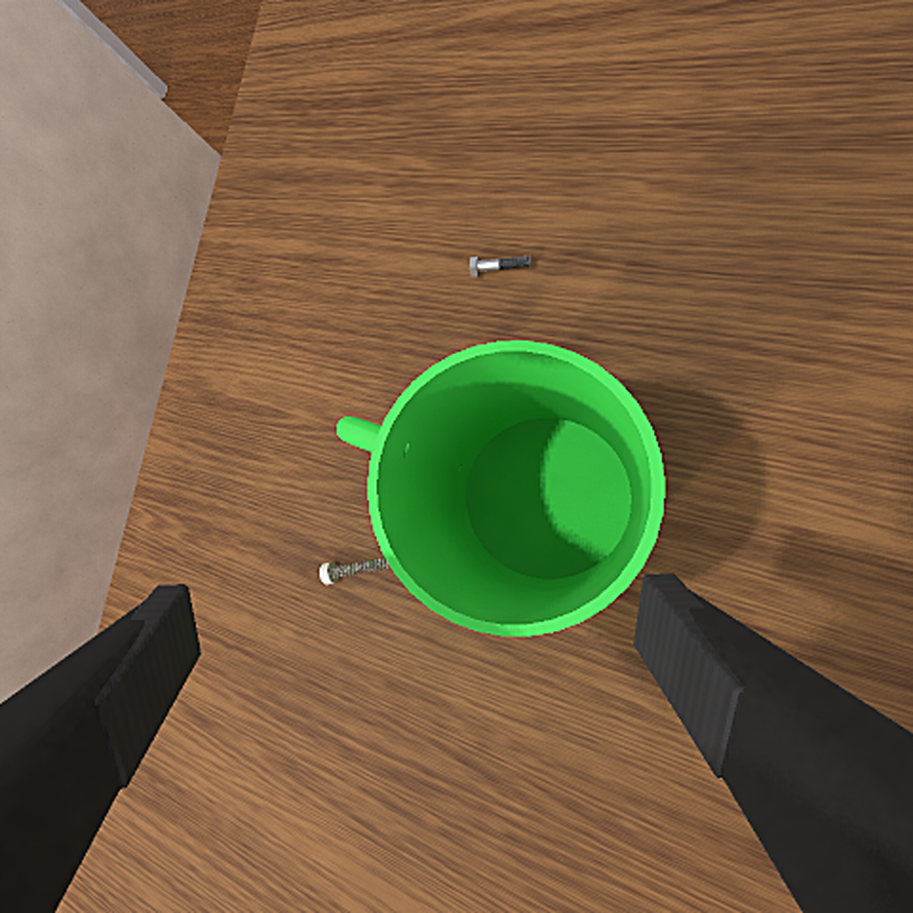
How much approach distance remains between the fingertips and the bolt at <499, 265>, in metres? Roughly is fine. 0.19
